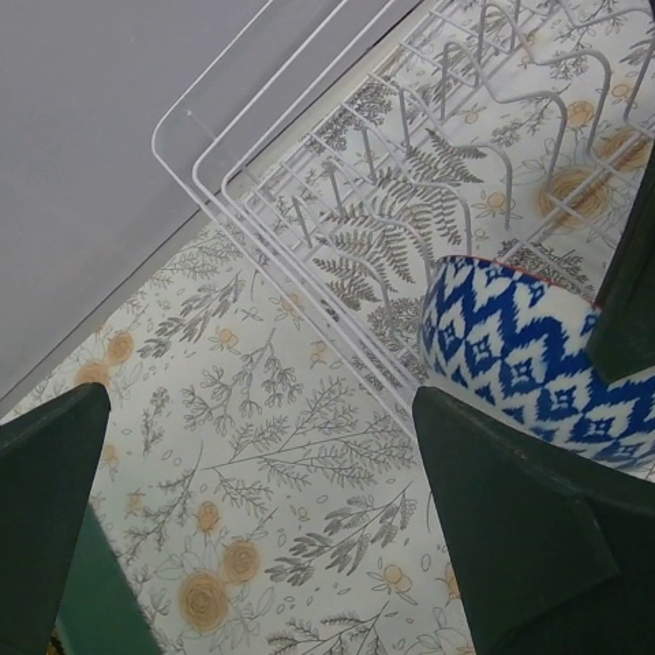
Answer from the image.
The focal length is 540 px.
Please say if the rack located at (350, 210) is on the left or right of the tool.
right
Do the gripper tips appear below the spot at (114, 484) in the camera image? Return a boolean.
false
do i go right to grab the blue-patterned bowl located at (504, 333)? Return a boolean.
true
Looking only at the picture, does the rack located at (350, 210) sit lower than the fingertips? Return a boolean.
false
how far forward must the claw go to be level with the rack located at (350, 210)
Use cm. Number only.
24
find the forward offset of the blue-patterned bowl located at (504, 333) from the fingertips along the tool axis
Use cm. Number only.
3
